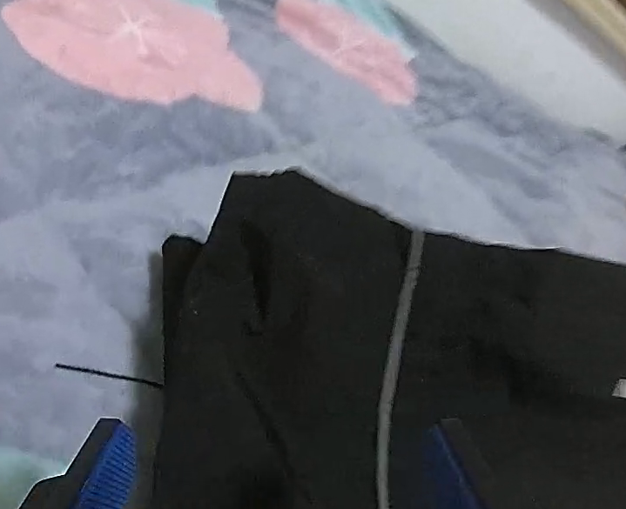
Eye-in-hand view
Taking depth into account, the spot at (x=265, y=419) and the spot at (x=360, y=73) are 21.0 in apart.
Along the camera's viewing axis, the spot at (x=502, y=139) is 29.5 in out.
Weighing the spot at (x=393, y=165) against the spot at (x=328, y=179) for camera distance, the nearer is the spot at (x=328, y=179).
